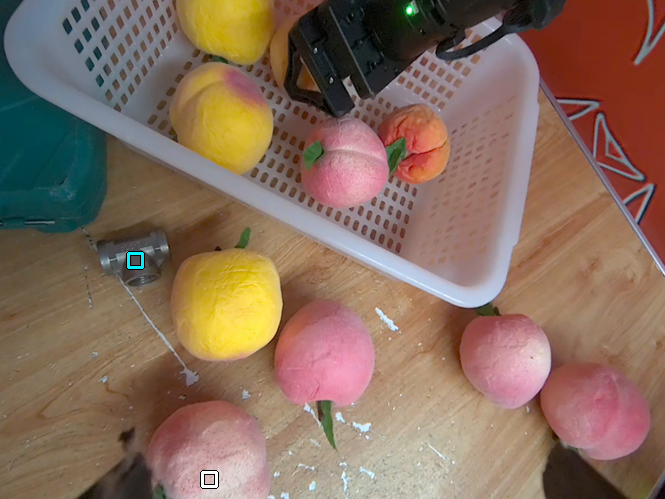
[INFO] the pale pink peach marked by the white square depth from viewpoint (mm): 218
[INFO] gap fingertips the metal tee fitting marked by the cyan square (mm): 247
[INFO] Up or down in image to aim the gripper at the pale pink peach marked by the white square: down
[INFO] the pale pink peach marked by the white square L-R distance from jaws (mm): 73 to the left
